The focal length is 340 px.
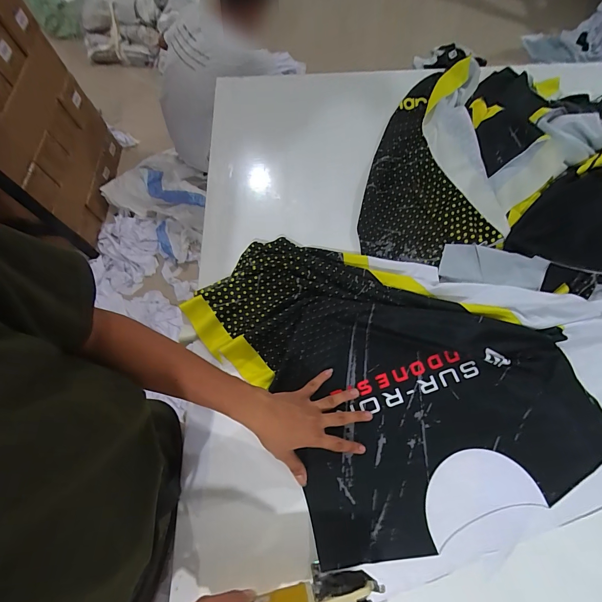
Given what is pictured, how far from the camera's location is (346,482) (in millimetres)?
491

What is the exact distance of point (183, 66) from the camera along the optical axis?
136.2 cm

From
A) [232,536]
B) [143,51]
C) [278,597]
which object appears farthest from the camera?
[143,51]

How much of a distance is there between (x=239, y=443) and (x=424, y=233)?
477mm

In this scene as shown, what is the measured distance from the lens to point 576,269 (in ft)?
1.85

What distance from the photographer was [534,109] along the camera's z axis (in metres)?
0.59

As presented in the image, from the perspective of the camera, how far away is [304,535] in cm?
47.2

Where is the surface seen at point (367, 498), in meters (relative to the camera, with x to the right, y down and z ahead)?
(0.096, 0.285, 0.484)

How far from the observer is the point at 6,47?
3.987ft

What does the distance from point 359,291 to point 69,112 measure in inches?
65.08

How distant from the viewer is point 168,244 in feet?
5.09

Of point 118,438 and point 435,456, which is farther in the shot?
point 435,456

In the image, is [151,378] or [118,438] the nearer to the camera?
[118,438]

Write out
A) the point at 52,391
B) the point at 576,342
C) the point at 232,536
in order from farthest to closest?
the point at 576,342, the point at 232,536, the point at 52,391

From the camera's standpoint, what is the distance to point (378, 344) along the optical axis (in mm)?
557

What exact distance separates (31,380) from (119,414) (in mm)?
105

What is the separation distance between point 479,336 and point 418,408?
5.90 inches

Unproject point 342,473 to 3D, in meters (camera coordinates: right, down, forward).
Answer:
(0.061, 0.254, 0.495)

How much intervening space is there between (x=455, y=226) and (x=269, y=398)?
0.43 meters

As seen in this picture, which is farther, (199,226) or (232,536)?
(199,226)

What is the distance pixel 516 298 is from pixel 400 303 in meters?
0.19

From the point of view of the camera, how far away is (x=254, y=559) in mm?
468

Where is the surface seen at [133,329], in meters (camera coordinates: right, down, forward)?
(-0.205, 0.035, 0.412)
